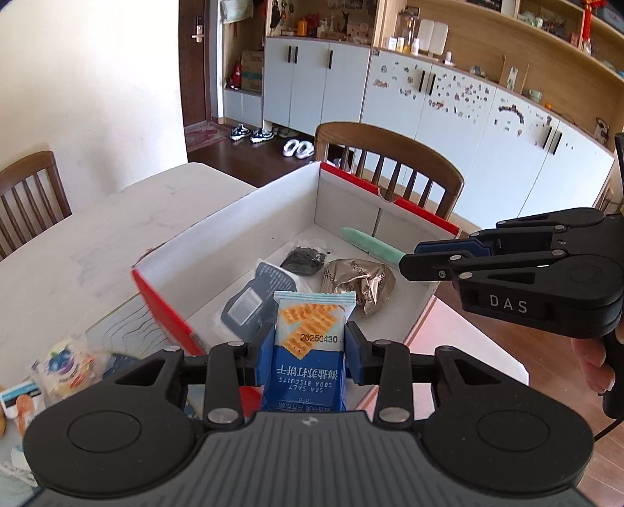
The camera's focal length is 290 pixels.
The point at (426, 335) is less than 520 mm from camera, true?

Yep.

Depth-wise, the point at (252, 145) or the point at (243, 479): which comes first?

The point at (243, 479).

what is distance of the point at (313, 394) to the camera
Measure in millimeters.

131 mm.

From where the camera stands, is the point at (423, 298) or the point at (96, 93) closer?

The point at (423, 298).

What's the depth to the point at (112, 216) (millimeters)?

439 mm.

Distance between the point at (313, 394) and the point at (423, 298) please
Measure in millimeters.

260 mm.

